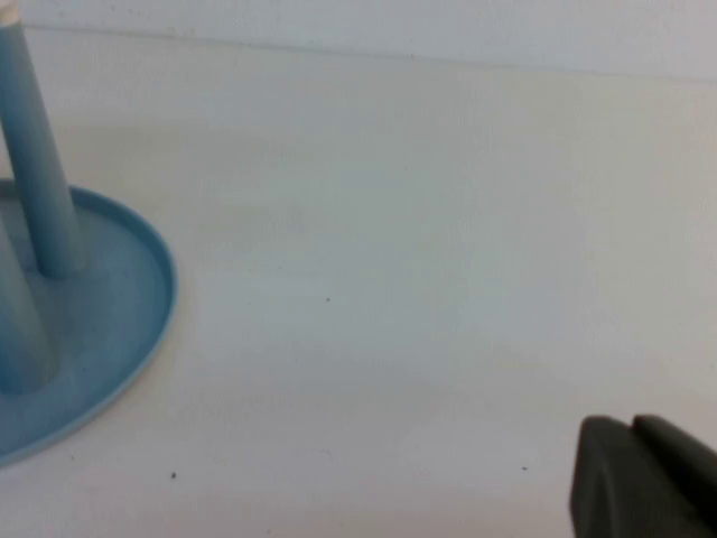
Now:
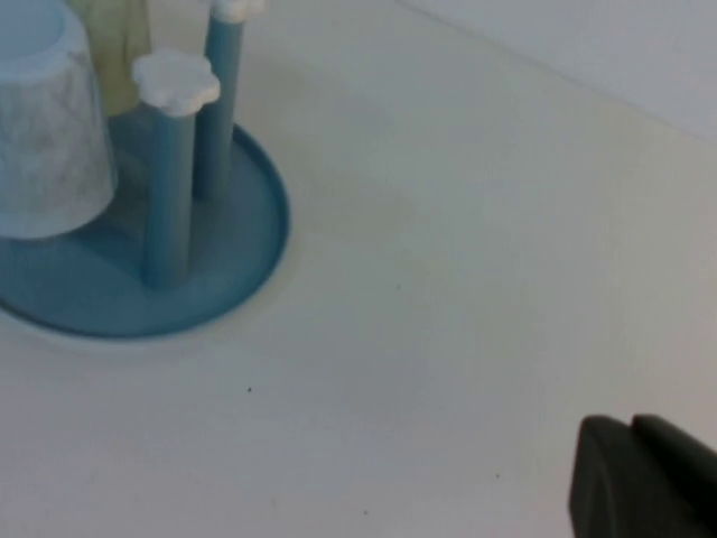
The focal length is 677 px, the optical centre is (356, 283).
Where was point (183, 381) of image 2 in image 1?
[78, 494]
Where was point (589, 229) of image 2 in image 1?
[516, 178]
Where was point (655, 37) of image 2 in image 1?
out of view
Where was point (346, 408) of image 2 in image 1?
[307, 452]
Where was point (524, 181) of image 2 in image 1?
[428, 155]
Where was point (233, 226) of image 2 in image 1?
[104, 296]
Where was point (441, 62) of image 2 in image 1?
[300, 78]
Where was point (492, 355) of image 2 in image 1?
[463, 334]
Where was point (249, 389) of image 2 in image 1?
[172, 473]
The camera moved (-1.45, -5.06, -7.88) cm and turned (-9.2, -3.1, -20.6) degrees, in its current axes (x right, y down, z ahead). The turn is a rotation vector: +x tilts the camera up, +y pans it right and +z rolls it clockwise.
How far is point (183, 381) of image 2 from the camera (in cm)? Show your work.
Match in image 1: (78, 494)
Lens distortion: small
Without the rotation = (78, 494) rotated by (9.2, 3.1, 20.6) degrees = (91, 280)
Parallax in y = 280 - 381 = -101 px
Pixels from centre = 280 - 283 = -3 px
Depth = (focal length · move down - pixels from centre · move ahead) / parallax = (677 · (-5.06) - (-3) · (-7.88)) / (-101) = (-3425.62 - 23.64) / (-101) = -3449.26 / (-101) = 34.2 cm
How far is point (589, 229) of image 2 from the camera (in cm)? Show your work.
Match in image 1: (516, 178)
Lens distortion: small
Without the rotation = (516, 178) rotated by (9.2, 3.1, 20.6) degrees = (608, 137)
Parallax in y = 137 - 229 = -92 px
Pixels from centre = 137 - 283 = -146 px
Depth = (focal length · move down - pixels from centre · move ahead) / parallax = (677 · (-5.06) - (-146) · (-7.88)) / (-92) = (-3425.62 - 1150.48) / (-92) = -4576.1 / (-92) = 49.7 cm
